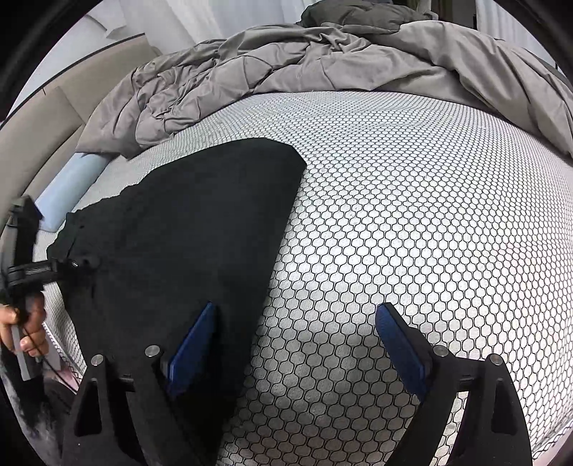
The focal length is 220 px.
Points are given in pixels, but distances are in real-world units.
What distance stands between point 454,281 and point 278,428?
0.600 ft

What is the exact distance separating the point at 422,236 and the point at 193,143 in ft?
1.617

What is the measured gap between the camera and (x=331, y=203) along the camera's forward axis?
22.0cm

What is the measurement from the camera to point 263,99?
0.487 metres

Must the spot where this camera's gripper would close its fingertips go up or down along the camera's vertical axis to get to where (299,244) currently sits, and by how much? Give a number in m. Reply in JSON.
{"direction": "up", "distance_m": 0.037}

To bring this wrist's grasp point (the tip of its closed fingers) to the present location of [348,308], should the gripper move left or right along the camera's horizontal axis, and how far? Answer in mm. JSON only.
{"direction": "right", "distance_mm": 41}

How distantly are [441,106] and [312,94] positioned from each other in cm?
29.9

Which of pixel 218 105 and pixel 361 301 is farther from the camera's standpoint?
pixel 218 105

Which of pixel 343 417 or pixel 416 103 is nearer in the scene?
pixel 343 417

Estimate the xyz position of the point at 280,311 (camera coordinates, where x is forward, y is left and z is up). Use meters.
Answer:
(0.174, 0.011, -0.054)

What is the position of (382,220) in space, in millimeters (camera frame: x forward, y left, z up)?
(194, -83, 23)

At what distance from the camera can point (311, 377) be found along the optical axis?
14.2cm

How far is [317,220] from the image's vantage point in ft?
0.694

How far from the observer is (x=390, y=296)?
0.512 feet

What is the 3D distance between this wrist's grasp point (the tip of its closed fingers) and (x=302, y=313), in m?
0.043

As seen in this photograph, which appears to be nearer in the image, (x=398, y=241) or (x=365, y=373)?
(x=365, y=373)

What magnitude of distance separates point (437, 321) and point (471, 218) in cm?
11.9

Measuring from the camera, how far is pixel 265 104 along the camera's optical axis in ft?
1.492

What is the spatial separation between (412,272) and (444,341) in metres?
0.064

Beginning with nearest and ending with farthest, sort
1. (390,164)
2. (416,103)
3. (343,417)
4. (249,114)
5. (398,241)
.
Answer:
1. (343,417)
2. (398,241)
3. (390,164)
4. (416,103)
5. (249,114)

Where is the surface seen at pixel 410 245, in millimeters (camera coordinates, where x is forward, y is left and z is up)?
(173, -102, 0)

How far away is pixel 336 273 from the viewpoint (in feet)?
0.584

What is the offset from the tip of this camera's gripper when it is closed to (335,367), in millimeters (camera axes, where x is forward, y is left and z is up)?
(14, -29, -55)

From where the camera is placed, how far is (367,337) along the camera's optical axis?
14.9 centimetres

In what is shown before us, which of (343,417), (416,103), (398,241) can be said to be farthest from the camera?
(416,103)

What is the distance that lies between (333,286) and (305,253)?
0.040 metres

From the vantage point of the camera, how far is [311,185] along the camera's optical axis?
24.1 centimetres
